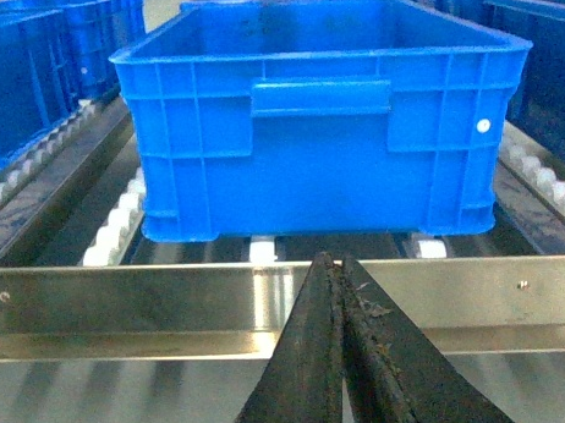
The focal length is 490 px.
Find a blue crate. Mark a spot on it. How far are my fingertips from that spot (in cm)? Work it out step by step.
Where the fingertips would meet: at (311, 303), depth ≈ 10.1 cm
Blue crate: at (335, 114), depth ≈ 35.6 cm
Ahead = object depth - fingertip depth = 35.6 - 10.1 = 25.5 cm
Right of the fingertips ≈ 4.0 cm
Down from the fingertips ≈ -8.1 cm
Distance = √(ahead² + right² + down²) = √(25.5² + 4.0² + (-8.1)²) = 27.1 cm
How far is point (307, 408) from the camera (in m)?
0.065
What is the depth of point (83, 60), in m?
0.807
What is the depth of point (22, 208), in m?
0.502
